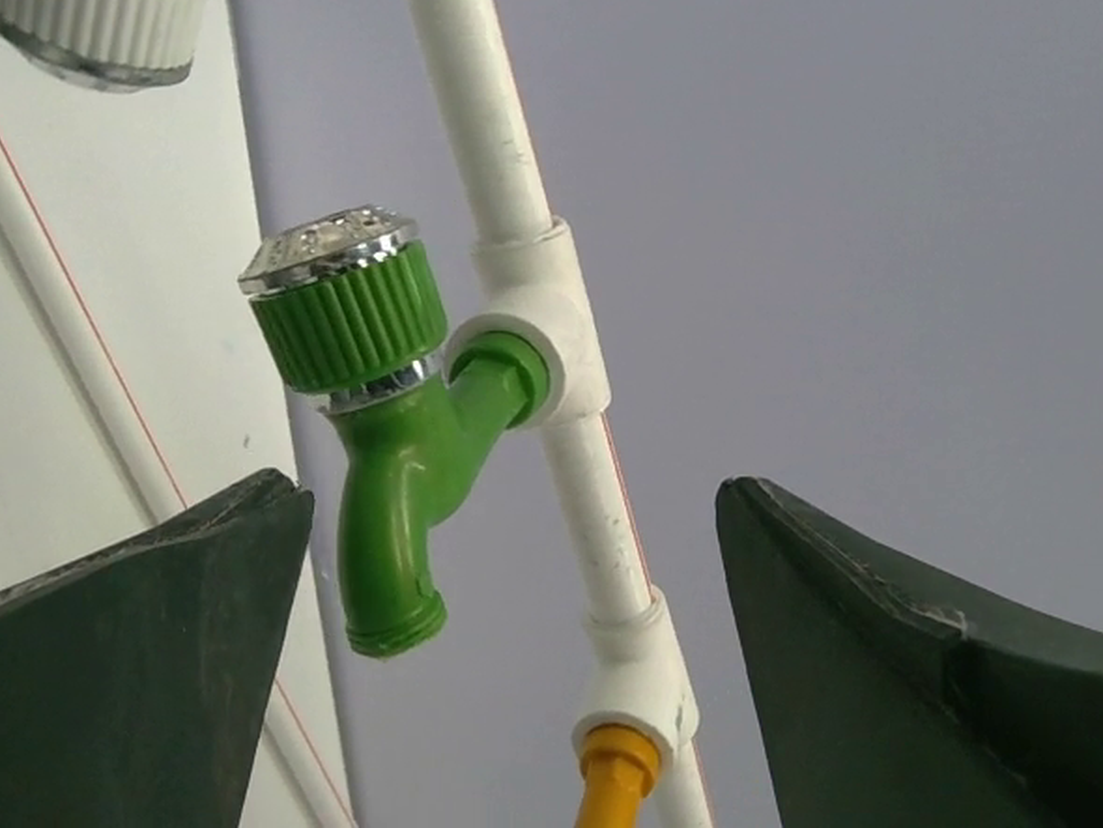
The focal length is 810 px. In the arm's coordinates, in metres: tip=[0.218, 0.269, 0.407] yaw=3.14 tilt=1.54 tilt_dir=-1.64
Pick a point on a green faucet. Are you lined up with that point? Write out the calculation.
Green faucet: at (341, 286)
Where the gripper would land if lowered vertically: (378, 498)
Gap right in the image ≈ -0.028 m
Gap up in the image ≈ 0.030 m
Image right, in the arm's axes = (cos(yaw), sin(yaw)) = (cos(3.14), sin(3.14)) = (-1.000, 0.002)
Image up, in the arm's axes = (-sin(yaw), cos(yaw)) = (-0.002, -1.000)
Move = gap right · image right + gap up · image up = -0.028 · (-1.000, 0.002) + 0.030 · (-0.002, -1.000) = (0.028, -0.030) m
Goal = tip + move = (0.218, 0.269) + (0.028, -0.030) = (0.246, 0.239) m
Distance to move = √(0.028² + (-0.030)²) = 0.041 m
Lined up (within 0.02 m)? 0.041 ≥ 0.02, so no
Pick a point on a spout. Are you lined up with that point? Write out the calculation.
Spout: at (423, 436)
Where the gripper would land if lowered vertically: (378, 498)
Gap right in the image ≈ 0.005 m
Gap up in the image ≈ 0.015 m
Image right, in the arm's axes = (cos(yaw), sin(yaw)) = (cos(3.14), sin(3.14)) = (-1.000, 0.002)
Image up, in the arm's axes = (-sin(yaw), cos(yaw)) = (-0.002, -1.000)
Move = gap right · image right + gap up · image up = 0.005 · (-1.000, 0.002) + 0.015 · (-0.002, -1.000) = (-0.005, -0.015) m
Goal = tip + move = (0.218, 0.269) + (-0.005, -0.015) = (0.213, 0.254) m
Distance to move = √((-0.005)² + (-0.015)²) = 0.016 m
Lined up (within 0.02 m)? 0.016 < 0.02, so yes
